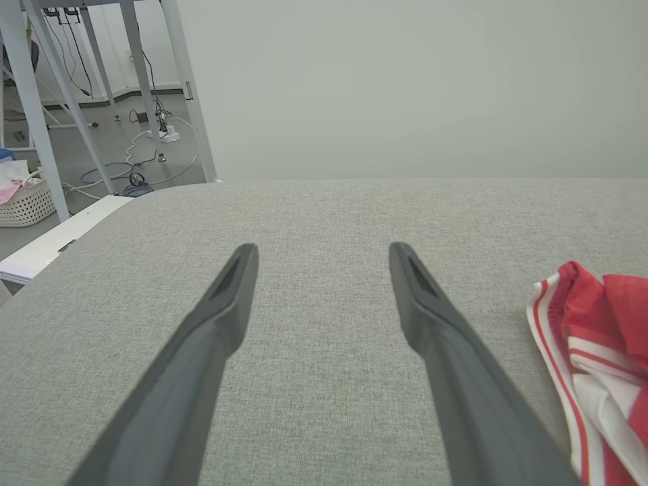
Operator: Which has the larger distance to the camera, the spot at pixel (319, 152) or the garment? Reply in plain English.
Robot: In terms of distance to the camera, between the spot at pixel (319, 152) and the garment the larger belongs to the spot at pixel (319, 152).
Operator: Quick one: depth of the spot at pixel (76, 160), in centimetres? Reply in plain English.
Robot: Along the camera's viewing axis, the spot at pixel (76, 160) is 168.0 cm out.
